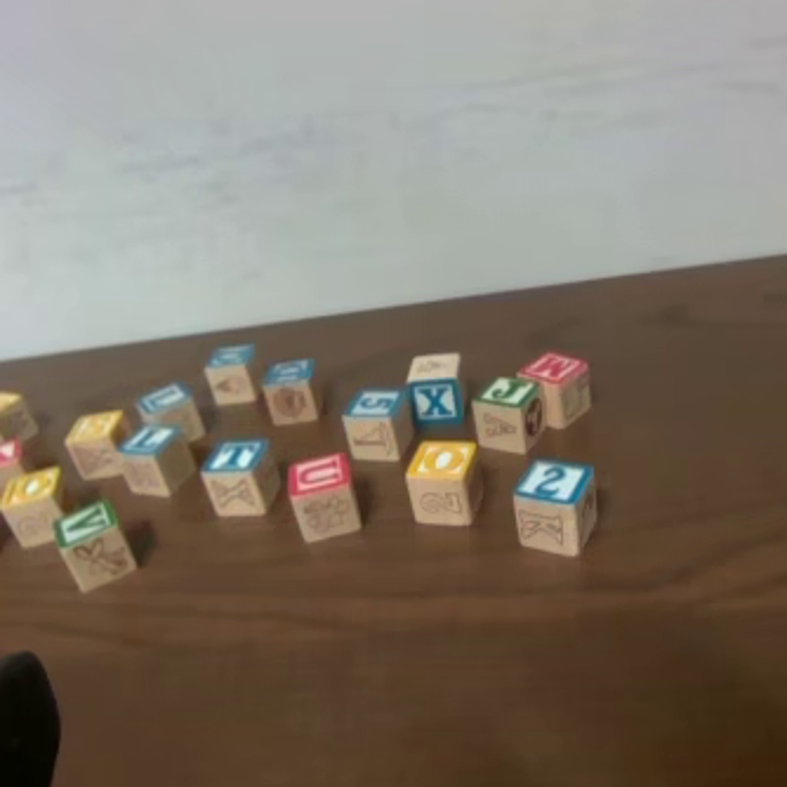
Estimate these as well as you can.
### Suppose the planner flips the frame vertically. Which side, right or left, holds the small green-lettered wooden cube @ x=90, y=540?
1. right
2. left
2

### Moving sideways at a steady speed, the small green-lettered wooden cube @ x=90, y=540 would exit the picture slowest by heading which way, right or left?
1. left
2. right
2

